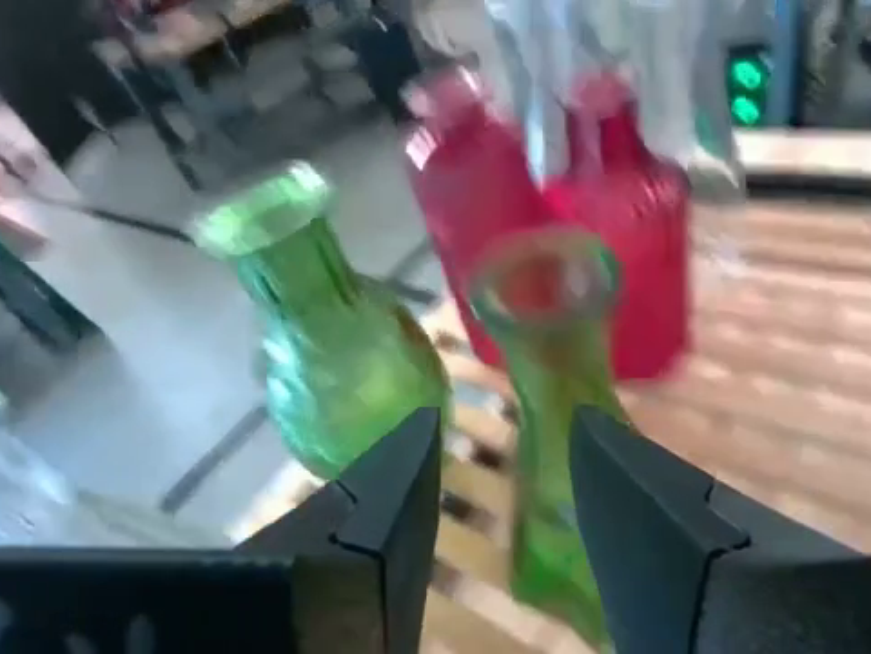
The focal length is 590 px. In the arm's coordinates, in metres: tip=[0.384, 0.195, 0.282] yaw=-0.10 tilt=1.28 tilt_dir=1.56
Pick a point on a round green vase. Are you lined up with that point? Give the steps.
Round green vase: at (329, 346)
Where the gripper would land if lowered straight down: below the picture
Gap right in the picture ≈ -0.066 m
Gap up in the picture ≈ 0.084 m
Picture right, in the arm's axes = (cos(yaw), sin(yaw)) = (cos(-0.10), sin(-0.10)) = (0.995, -0.100)
Picture up, in the arm's axes = (-sin(yaw), cos(yaw)) = (0.100, 0.995)
Move = gap right × picture right + gap up × picture up = -0.066 × (0.995, -0.100) + 0.084 × (0.100, 0.995) = (-0.057, 0.090) m
Goal = tip + move = (0.384, 0.195) + (-0.057, 0.090) = (0.327, 0.285) m
Length of the move = √((-0.057)² + 0.090²) = 0.107 m
Lined up (within 0.02 m)? 0.107 ≥ 0.02, so no
